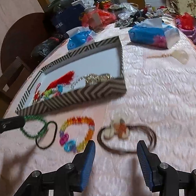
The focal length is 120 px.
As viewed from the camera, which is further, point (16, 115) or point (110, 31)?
point (110, 31)

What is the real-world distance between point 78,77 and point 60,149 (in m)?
0.191

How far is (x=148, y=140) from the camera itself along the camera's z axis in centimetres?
13.1

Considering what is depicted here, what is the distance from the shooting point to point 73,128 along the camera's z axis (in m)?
0.196

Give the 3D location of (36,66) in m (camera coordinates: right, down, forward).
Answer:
(-0.560, -0.298, 0.927)

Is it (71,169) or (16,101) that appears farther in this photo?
(16,101)

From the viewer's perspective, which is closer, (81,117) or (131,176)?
(131,176)

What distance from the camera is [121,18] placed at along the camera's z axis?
530 millimetres

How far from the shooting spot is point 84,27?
0.464m

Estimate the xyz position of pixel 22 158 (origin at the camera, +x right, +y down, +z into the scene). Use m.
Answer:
(-0.187, 0.131, 0.206)

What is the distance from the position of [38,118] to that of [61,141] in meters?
0.122

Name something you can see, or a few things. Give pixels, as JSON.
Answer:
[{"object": "brown cord bracelet", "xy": [126, 136]}]

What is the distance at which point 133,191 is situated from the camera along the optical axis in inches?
3.74

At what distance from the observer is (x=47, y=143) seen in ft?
0.659

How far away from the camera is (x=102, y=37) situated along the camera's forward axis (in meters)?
0.512

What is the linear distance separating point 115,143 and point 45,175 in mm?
105

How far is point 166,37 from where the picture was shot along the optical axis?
0.763ft

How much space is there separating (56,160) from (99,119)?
0.102 m
